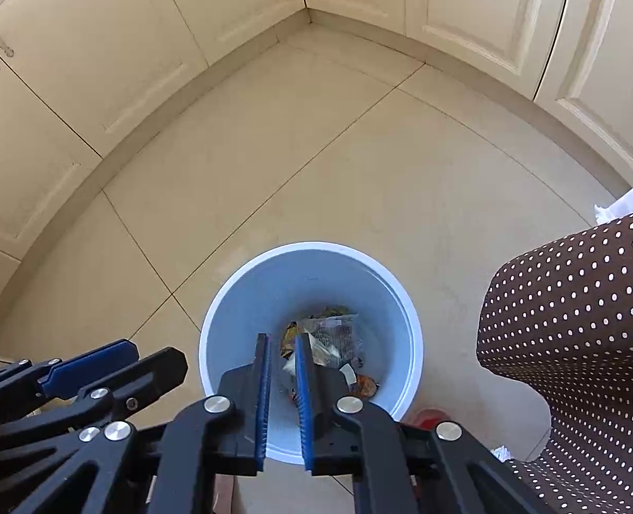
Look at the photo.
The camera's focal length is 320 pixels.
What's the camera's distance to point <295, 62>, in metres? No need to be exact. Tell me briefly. The camera sees point <295, 62> at a depth of 0.86 metres.
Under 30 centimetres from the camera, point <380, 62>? No.
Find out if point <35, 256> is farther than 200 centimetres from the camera No.
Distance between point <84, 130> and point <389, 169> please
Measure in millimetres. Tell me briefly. The real-world distance between point <84, 130> and point <389, 169> is approximately 775 millimetres.
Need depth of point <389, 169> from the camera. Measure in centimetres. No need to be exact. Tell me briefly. From the viewpoint of this photo, point <389, 169> is 67 centimetres away.
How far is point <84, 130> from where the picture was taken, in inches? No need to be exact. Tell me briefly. The estimated depth of point <84, 130> from the camera is 25 inches.
